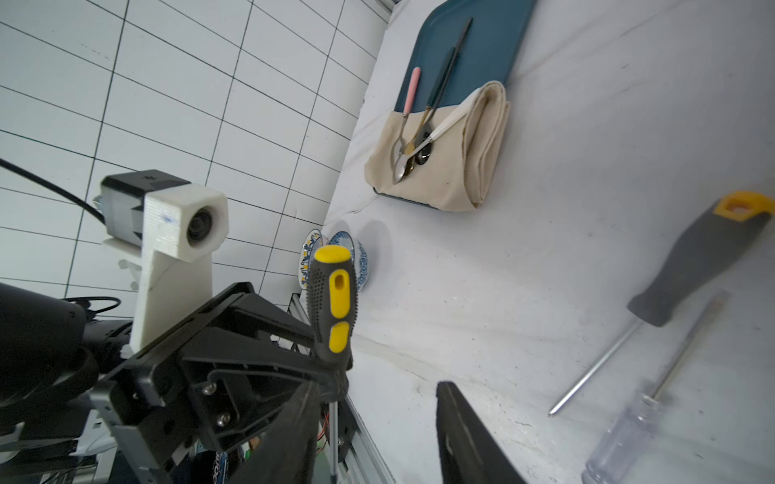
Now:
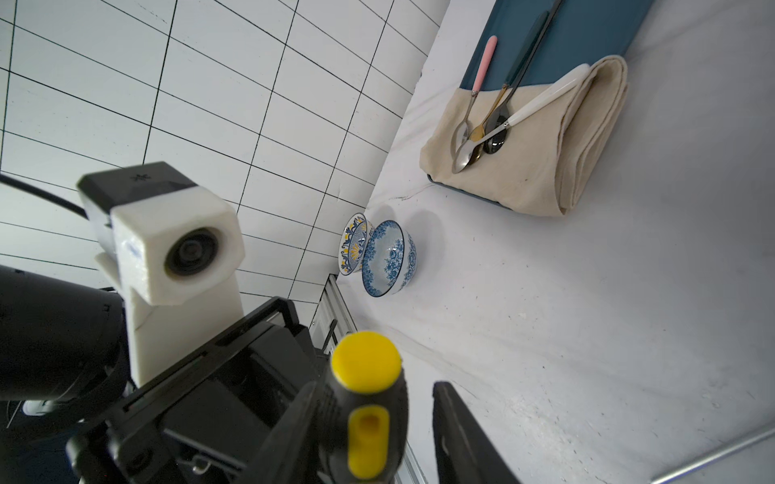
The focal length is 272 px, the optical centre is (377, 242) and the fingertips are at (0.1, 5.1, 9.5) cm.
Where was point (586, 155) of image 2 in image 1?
[484, 159]
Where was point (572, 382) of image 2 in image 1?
[494, 346]
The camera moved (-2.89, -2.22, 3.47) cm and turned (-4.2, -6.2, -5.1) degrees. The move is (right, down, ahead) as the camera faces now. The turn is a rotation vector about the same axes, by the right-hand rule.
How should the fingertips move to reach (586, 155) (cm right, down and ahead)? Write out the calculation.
Same point in image 1: (484, 159)
Lens distortion: small
Without the rotation = (484, 159) rotated by (4.2, 6.2, 5.1) degrees = (532, 144)
Disparity in x = 532 - 586 = -54 px
Pixels from centre = 532 - 377 = 155 px
Depth = (focal length · move right - pixels from centre · move ahead) / disparity = (272 · (-2.89) - 155 · 3.47) / (-54) = (-786.08 - 537.85) / (-54) = -1323.93 / (-54) = 24.5 cm
Right of the camera ≈ 19.0 cm
Down from the camera ≈ -7.3 cm
From the fingertips = (right, down, depth) - fingertips = (19.0, -7.3, 24.5) - (0.1, 5.1, 9.5) = (18.9, -12.4, 15.0) cm
Between the fingers? no
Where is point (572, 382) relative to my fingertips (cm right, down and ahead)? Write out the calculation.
Same point in image 1: (494, 346)
Lens distortion: small
Without the rotation = (494, 346) rotated by (4.2, 6.2, 5.1) degrees = (518, 340)
Disparity in x = 518 - 572 = -54 px
Pixels from centre = 518 - 377 = 141 px
Depth = (focal length · move right - pixels from centre · move ahead) / disparity = (272 · (-2.89) - 141 · 3.47) / (-54) = (-786.08 - 489.27) / (-54) = -1275.35 / (-54) = 23.6 cm
Right of the camera ≈ 17.1 cm
Down from the camera ≈ 11.5 cm
From the fingertips = (right, down, depth) - fingertips = (17.1, 11.5, 23.6) - (0.1, 5.1, 9.5) = (17.0, 6.4, 14.1) cm
Between the fingers? no
